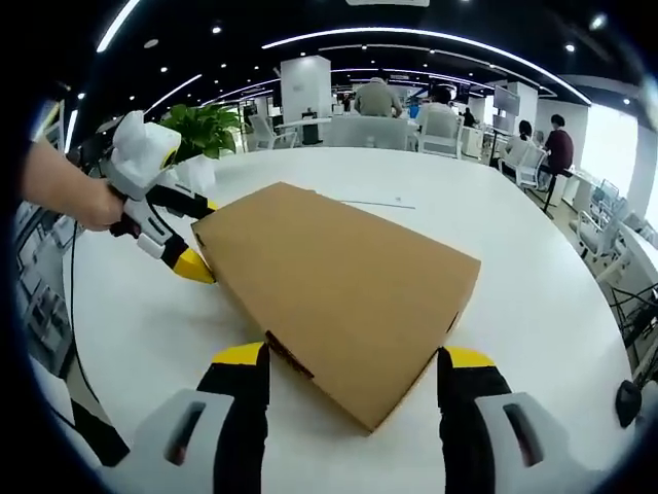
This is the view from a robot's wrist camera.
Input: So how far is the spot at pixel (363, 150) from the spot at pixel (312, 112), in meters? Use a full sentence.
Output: Measured in 3D, the distance from the spot at pixel (363, 150) to the spot at pixel (312, 112) is 4.510 meters.
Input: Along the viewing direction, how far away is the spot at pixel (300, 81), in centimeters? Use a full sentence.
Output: The spot at pixel (300, 81) lies at roughly 398.1 centimeters from the camera.
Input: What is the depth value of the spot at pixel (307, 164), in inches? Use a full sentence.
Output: The distance from the camera to the spot at pixel (307, 164) is 29.2 inches.
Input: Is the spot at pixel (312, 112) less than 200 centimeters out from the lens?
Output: nope
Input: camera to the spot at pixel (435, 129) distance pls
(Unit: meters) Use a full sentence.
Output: The estimated depth of the spot at pixel (435, 129) from the camera is 1.932 meters.
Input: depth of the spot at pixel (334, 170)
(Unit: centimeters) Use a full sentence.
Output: The spot at pixel (334, 170) appears at a camera distance of 66.2 centimeters.
